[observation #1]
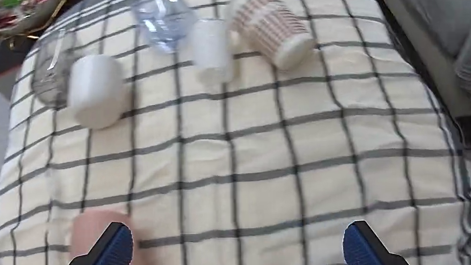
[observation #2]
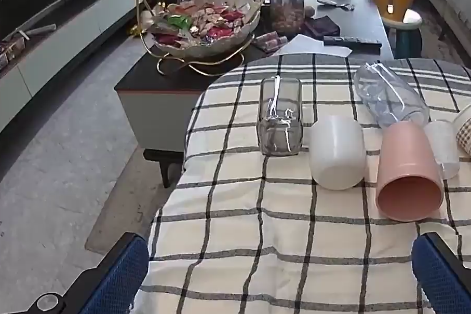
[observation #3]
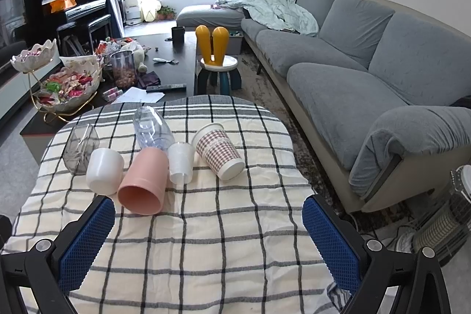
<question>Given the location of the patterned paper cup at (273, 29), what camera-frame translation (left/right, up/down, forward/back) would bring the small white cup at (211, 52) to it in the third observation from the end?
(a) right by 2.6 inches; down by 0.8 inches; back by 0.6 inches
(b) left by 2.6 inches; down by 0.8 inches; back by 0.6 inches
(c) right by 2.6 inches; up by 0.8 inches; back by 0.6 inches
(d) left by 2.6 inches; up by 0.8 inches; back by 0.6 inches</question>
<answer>(c)</answer>
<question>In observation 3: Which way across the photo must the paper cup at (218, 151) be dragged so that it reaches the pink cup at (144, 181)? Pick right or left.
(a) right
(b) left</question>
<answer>(b)</answer>
